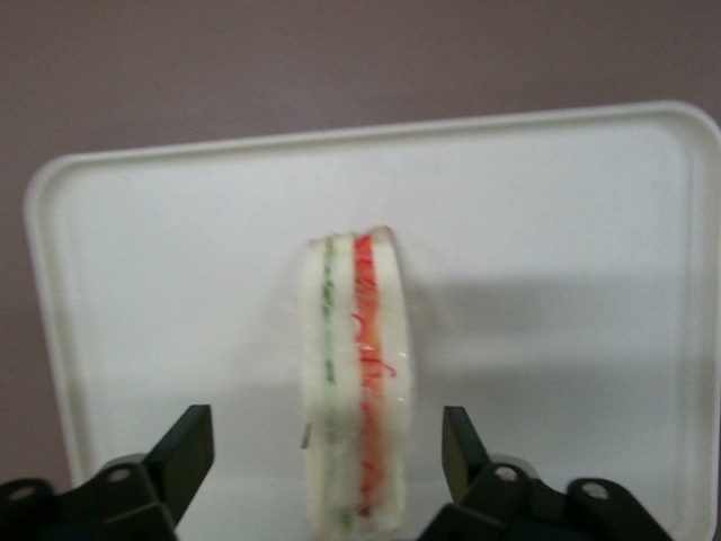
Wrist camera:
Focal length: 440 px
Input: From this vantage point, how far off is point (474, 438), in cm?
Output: Roughly 12.5 cm from the viewpoint.
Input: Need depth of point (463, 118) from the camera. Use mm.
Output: The camera is 236 mm from point (463, 118).
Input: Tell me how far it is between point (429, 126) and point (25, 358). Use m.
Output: The distance is about 0.281 m.
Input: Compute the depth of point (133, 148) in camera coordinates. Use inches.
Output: Estimated at 9.8 in.
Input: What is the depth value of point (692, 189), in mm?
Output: I'd estimate 235 mm.
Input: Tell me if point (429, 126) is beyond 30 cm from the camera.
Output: no
